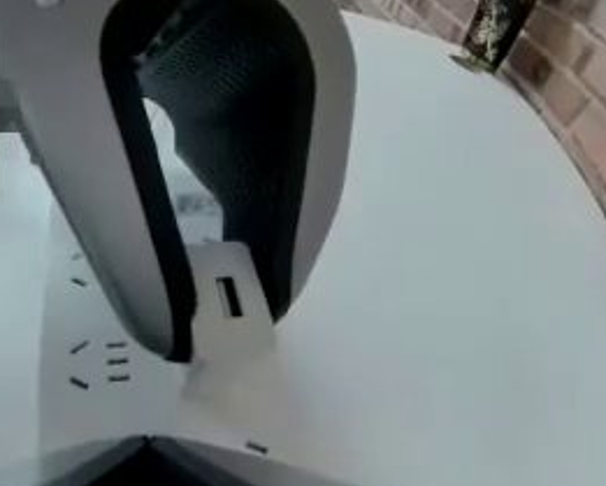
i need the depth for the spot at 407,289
The camera is 0.213 metres from the spot at 407,289.
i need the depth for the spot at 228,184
The camera is 0.121 metres from the spot at 228,184.
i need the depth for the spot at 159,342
The camera is 0.094 metres from the spot at 159,342.
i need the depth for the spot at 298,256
The camera is 0.116 metres from the spot at 298,256.
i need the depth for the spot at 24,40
The camera is 0.059 metres from the spot at 24,40.
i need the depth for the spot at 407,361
The camera is 0.184 metres from the spot at 407,361.
